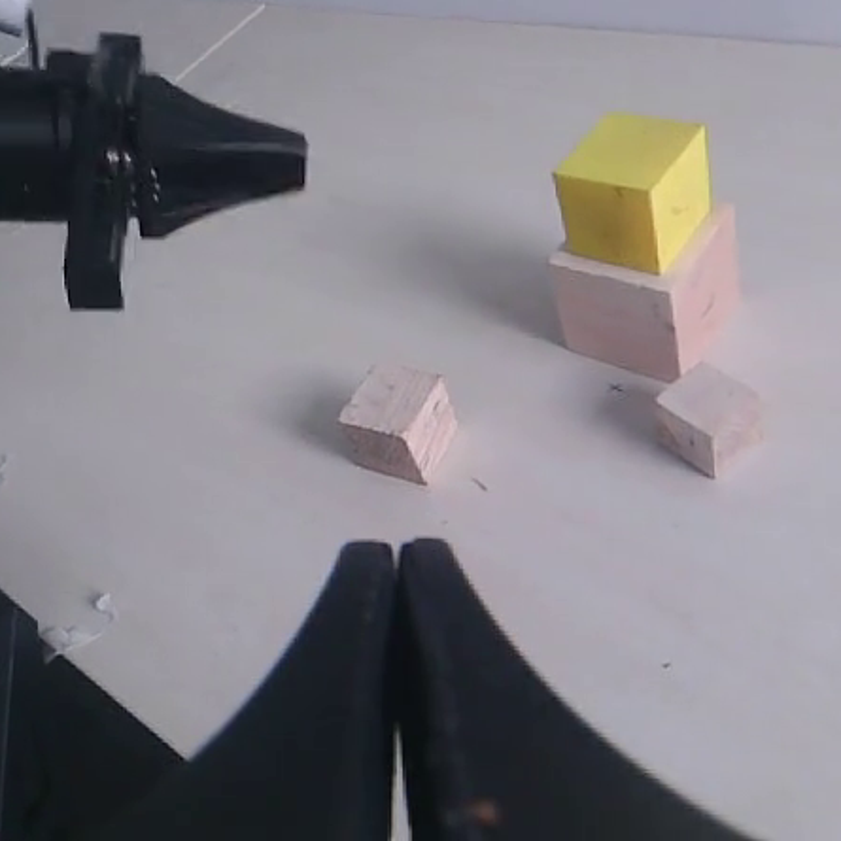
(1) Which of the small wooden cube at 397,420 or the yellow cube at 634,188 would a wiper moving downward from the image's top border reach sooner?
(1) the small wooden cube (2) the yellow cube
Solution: 2
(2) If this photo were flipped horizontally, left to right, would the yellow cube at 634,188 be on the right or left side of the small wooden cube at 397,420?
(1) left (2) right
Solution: 1
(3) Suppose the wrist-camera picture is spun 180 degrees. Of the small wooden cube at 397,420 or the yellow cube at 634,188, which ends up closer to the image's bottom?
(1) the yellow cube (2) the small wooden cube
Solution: 1
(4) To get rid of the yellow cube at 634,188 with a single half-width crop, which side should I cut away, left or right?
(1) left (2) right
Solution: 2
